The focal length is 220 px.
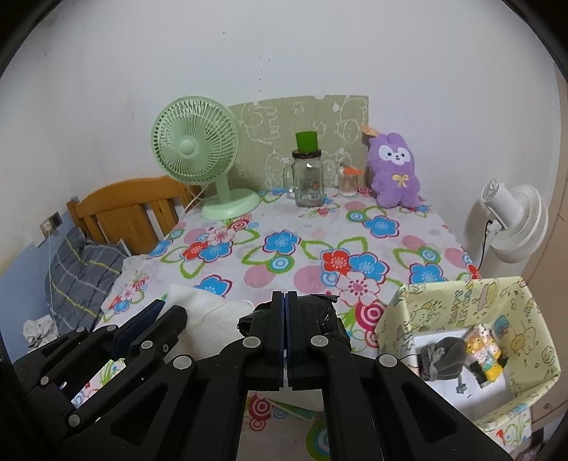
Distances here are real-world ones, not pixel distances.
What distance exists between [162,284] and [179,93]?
0.58 m

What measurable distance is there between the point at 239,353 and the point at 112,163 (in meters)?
1.00

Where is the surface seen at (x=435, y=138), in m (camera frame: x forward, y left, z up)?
(0.495, -0.474, 0.323)

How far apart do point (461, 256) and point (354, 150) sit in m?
0.42

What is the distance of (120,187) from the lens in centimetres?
70.2

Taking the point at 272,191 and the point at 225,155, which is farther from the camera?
the point at 272,191

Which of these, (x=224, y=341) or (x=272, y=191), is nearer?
(x=224, y=341)

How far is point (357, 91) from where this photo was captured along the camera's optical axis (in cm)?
47.3

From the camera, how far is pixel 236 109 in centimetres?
54.8

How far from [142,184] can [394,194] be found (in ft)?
2.75

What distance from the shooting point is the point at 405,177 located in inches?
18.47

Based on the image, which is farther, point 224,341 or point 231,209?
point 231,209

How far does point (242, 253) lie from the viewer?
0.43 m

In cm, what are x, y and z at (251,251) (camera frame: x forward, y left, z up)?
(42.4, 5.9, -1.7)

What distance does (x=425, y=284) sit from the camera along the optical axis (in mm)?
175

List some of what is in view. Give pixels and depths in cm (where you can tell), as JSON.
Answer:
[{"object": "yellow box", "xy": [419, 312], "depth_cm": 19.1}, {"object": "black bag", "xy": [315, 315]}]

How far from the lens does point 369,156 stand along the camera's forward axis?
523mm

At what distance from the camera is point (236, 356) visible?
0.07 meters
